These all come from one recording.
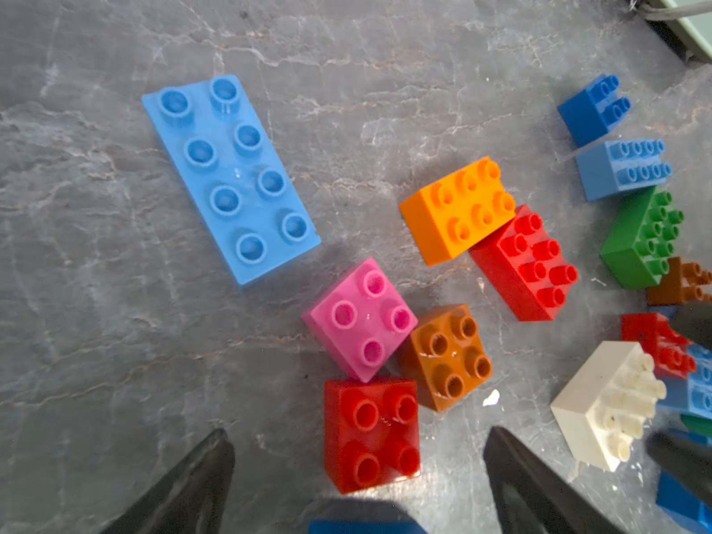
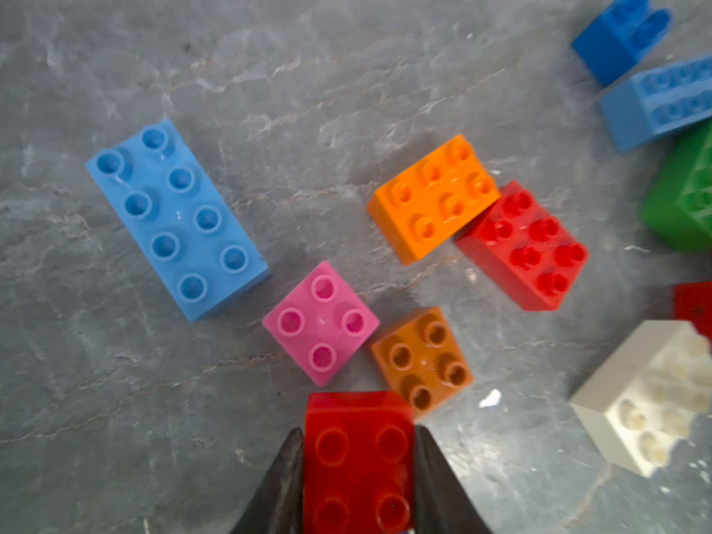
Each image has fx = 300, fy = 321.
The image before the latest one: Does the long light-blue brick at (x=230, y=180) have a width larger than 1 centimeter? yes
